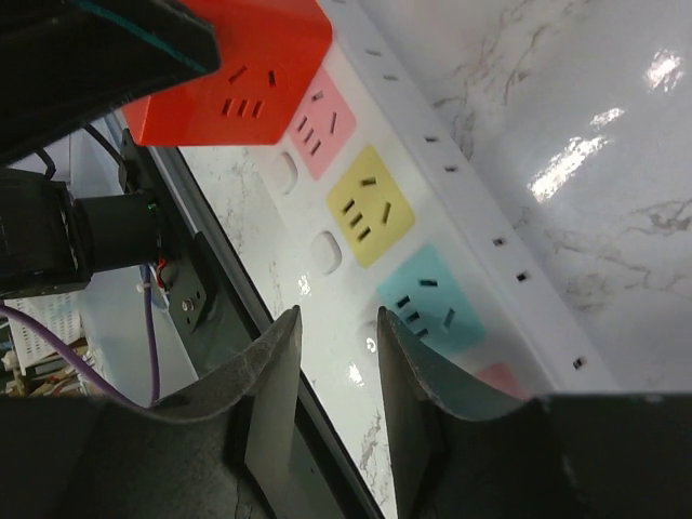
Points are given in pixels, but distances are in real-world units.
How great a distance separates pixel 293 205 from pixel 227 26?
7.7 cm

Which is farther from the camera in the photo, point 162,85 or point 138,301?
point 138,301

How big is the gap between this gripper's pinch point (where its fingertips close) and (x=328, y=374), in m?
0.105

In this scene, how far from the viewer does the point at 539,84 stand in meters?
0.131

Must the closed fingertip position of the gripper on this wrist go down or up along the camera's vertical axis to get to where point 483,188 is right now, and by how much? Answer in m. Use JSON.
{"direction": "up", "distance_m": 0.046}

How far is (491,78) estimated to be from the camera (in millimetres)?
142

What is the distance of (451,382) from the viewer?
8.4 centimetres

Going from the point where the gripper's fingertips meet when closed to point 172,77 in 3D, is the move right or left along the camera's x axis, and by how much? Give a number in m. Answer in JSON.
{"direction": "left", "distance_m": 0.046}

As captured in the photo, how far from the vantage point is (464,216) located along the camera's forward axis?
13.1 cm

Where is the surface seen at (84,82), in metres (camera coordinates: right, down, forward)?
(-0.066, -0.045, 0.107)

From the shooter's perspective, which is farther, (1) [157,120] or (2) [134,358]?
(2) [134,358]

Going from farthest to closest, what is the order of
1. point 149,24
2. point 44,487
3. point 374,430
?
point 374,430 → point 149,24 → point 44,487

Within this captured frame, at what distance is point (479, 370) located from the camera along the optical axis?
0.130 metres

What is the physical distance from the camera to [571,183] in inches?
5.09

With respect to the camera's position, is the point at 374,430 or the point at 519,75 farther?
the point at 374,430

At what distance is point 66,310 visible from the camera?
76.2cm

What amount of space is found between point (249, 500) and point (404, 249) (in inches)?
3.65

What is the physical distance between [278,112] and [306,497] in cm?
24.7

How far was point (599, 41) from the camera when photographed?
0.384 feet

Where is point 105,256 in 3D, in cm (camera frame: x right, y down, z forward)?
(-18.9, -0.3, 33.2)

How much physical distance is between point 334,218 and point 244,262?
0.466ft

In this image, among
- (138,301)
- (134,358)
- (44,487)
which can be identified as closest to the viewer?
(44,487)

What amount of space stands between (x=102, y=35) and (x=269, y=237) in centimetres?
16.7

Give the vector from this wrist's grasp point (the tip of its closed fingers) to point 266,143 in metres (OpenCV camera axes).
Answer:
(-0.031, -0.071, 0.032)

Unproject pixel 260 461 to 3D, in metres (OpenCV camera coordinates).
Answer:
(-0.015, 0.037, 0.077)

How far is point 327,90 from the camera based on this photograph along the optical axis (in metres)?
0.156
